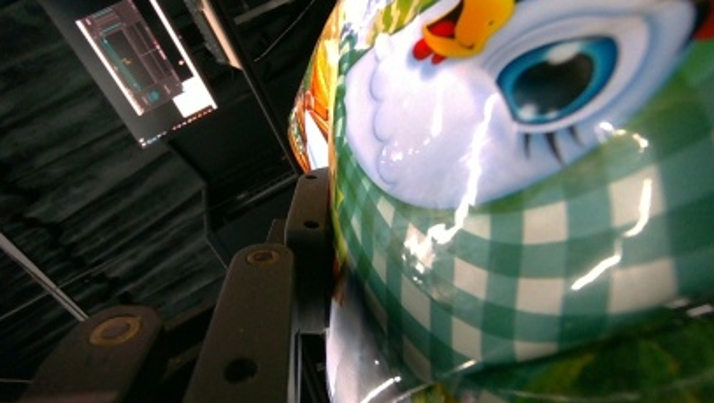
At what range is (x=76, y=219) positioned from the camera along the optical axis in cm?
203.1

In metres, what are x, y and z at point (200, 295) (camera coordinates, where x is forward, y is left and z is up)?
(2.407, 0.995, -0.598)

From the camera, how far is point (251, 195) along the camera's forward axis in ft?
6.747

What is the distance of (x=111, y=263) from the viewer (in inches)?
85.49

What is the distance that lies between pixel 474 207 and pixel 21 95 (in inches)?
94.13

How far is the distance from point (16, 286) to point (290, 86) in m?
1.904

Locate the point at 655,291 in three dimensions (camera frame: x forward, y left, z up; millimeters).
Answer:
(50, -39, -12)

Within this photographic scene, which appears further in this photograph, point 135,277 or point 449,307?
point 135,277

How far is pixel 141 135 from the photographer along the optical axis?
5.127 ft

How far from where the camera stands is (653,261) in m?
0.050

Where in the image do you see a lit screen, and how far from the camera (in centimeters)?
(146, 62), 147.9 centimeters

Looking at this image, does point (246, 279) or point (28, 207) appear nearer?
point (246, 279)

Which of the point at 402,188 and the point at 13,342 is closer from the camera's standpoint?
the point at 402,188

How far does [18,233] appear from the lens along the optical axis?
1.977 metres

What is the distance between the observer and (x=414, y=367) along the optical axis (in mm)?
74

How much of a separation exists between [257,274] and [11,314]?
2.907 meters

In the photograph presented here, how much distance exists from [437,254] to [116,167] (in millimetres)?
2317

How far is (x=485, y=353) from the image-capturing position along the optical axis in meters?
0.064
